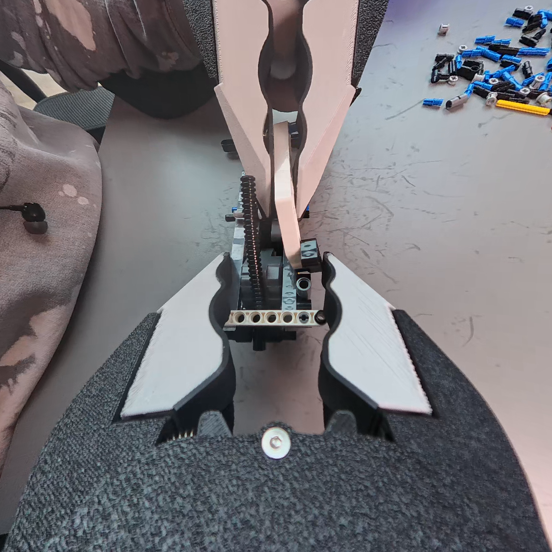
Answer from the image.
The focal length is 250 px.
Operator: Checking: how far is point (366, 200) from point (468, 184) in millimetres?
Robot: 82 mm
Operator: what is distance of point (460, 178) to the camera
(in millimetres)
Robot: 207 mm
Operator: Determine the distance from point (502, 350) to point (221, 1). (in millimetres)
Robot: 244 mm
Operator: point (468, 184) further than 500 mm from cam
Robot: no
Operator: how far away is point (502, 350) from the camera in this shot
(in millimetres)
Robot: 160 mm
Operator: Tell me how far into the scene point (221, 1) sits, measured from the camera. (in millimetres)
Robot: 114 mm
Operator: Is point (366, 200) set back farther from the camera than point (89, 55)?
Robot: no
